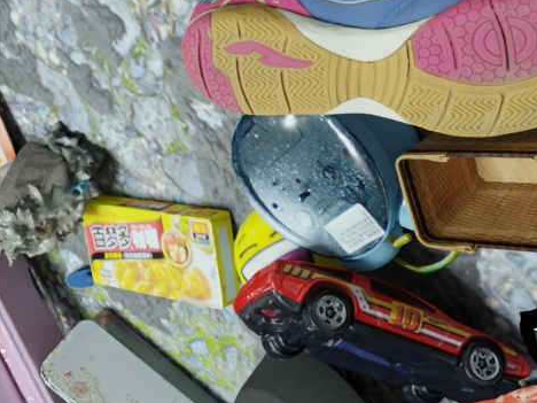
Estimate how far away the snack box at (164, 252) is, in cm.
85.9
